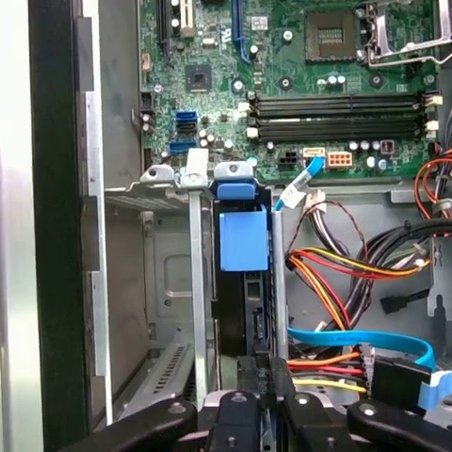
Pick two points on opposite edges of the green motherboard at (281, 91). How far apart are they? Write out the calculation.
True size ≈ 23.9 cm
Edge pixels: (141, 91), (433, 91)
Size in pixels = 433 − 141 = 292 px
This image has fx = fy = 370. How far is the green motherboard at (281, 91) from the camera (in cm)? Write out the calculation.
Depth = focal length × true size / size in pixels = 370 × 23.9 / 292 = 30.3 cm
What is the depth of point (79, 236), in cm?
15.3
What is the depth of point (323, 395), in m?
0.117
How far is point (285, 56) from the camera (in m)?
0.311
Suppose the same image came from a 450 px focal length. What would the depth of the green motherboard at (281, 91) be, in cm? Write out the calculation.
Depth = focal length × true size / size in pixels = 450 × 23.9 / 292 = 36.8 cm
